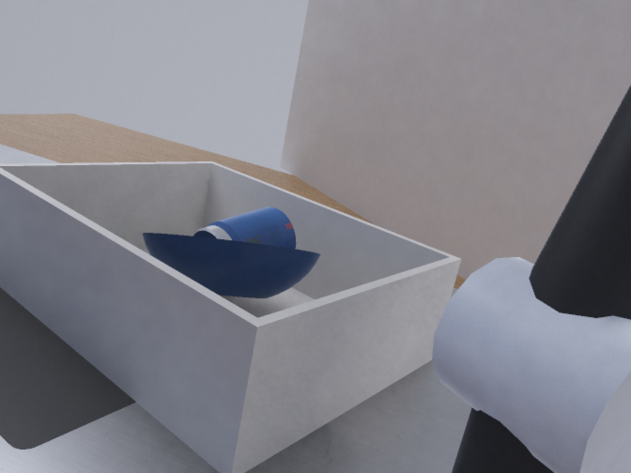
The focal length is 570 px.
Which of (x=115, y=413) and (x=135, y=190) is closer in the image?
(x=115, y=413)

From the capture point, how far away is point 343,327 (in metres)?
0.444

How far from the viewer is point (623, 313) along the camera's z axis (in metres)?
0.257

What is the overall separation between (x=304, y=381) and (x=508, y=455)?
0.180 meters

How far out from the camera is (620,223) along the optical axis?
0.848ft

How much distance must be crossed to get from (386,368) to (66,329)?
0.295 meters

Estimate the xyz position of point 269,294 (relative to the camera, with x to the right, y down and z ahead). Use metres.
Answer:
(-0.045, 0.056, 0.551)

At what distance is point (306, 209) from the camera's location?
70.5cm

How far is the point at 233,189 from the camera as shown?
0.784m

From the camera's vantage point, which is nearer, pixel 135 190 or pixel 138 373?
pixel 138 373

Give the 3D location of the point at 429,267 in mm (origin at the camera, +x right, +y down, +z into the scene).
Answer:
(110, 29, 543)

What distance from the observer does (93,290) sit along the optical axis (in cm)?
48.1

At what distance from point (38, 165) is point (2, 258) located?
10.6 centimetres

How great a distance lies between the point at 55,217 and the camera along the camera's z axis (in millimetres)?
507

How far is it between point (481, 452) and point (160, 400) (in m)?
0.251

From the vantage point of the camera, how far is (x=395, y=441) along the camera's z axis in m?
0.471

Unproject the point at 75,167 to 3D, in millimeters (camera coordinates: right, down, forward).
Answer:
(-273, -79, 654)

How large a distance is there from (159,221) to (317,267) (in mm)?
231

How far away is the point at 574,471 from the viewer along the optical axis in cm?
24.3

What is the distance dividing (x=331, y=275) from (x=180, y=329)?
0.998 feet
